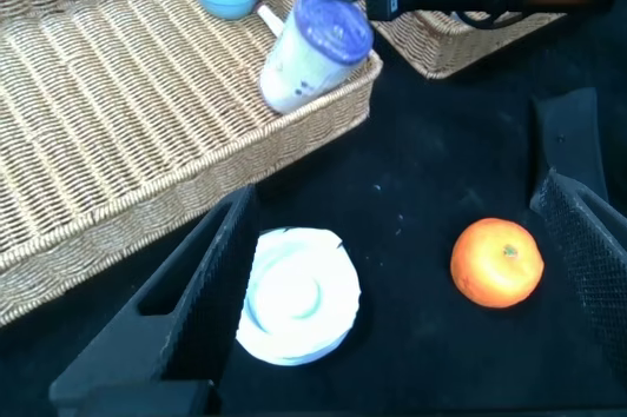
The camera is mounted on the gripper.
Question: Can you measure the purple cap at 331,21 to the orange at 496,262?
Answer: 228 mm

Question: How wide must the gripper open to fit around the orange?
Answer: 71 mm

